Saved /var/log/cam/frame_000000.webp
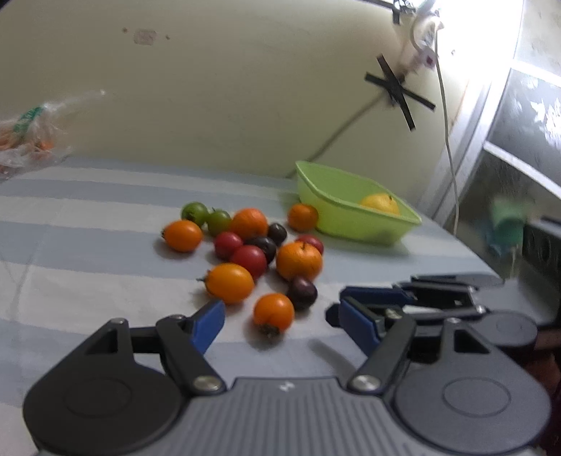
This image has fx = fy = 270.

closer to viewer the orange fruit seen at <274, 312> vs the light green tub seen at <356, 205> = The orange fruit.
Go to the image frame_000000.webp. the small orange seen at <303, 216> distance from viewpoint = 32.0 cm.
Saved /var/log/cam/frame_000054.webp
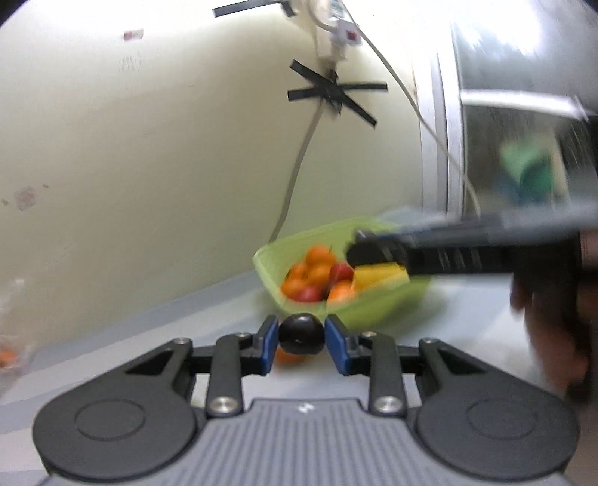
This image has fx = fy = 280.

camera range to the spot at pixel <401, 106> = 51.5 cm.
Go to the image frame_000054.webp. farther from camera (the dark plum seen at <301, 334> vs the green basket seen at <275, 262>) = The green basket.
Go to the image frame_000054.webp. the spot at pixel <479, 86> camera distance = 43.3 cm.
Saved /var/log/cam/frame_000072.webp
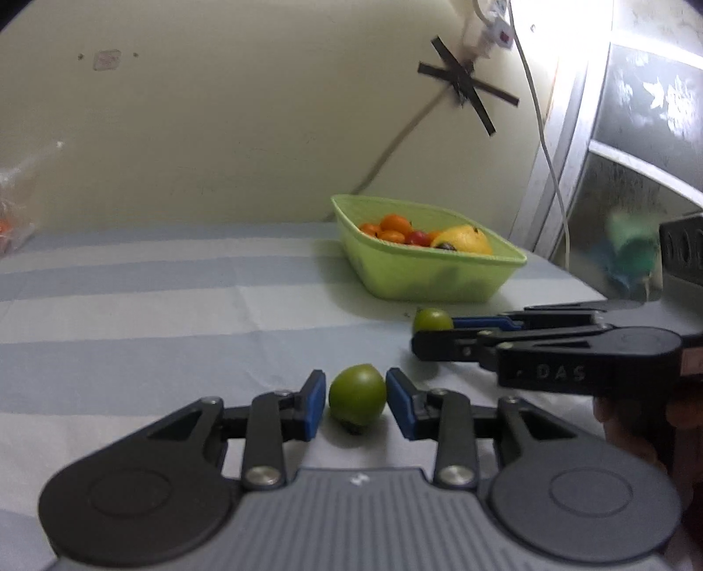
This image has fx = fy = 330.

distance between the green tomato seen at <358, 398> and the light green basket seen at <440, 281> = 15.7 cm.
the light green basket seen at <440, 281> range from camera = 26.5 cm.
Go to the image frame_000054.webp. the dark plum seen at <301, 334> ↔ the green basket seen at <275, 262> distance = 22.4 cm.
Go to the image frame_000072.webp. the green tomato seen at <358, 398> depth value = 13.5 cm.
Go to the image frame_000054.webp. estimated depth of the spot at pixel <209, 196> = 37.4 cm.
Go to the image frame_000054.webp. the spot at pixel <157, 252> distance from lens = 35.5 cm.
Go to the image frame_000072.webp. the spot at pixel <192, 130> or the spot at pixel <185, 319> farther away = The spot at pixel <192, 130>.
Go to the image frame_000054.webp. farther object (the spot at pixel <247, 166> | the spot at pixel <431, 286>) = The spot at pixel <247, 166>.
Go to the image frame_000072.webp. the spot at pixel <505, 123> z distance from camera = 49.7 cm.
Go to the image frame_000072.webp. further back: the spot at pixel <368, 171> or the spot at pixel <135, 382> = The spot at pixel <368, 171>.
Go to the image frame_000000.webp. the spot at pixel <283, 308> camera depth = 17.9 cm.
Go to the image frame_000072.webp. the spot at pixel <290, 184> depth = 41.3 cm.
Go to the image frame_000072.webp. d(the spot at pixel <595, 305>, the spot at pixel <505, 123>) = 48.6 cm.
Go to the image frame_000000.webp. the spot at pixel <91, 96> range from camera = 32.5 cm.
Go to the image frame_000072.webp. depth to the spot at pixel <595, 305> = 16.6 cm.
